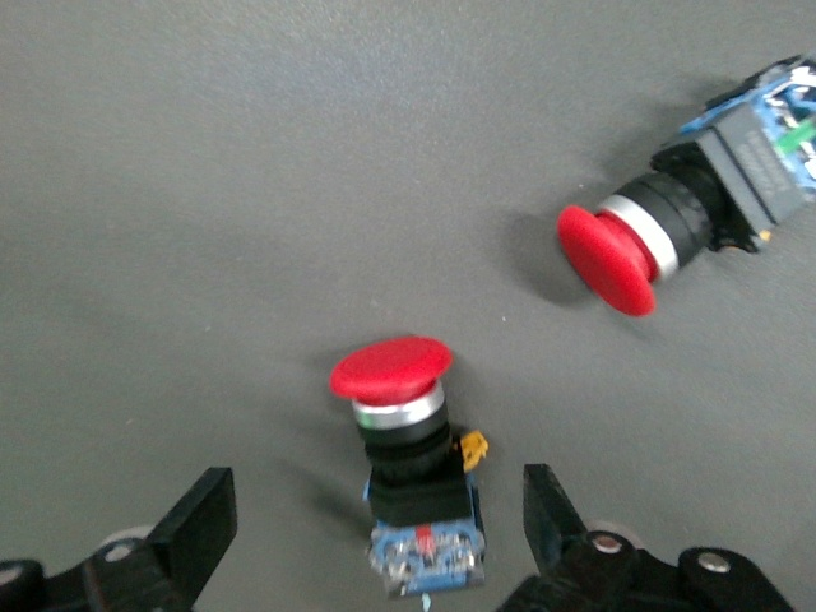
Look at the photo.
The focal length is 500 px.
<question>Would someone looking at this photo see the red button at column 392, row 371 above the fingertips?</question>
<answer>Yes.</answer>
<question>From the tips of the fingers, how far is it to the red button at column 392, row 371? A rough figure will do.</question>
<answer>0.05 meters.</answer>
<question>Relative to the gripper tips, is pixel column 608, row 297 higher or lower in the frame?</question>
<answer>Higher.</answer>
